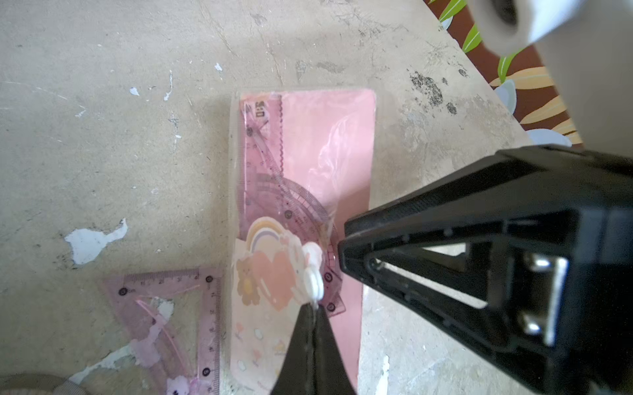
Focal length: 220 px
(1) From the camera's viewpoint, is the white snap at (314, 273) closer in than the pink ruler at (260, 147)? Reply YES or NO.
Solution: YES.
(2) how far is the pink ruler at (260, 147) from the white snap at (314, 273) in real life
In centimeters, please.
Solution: 6.6 cm.
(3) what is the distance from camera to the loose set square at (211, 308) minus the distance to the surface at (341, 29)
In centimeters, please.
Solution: -14.6 cm.
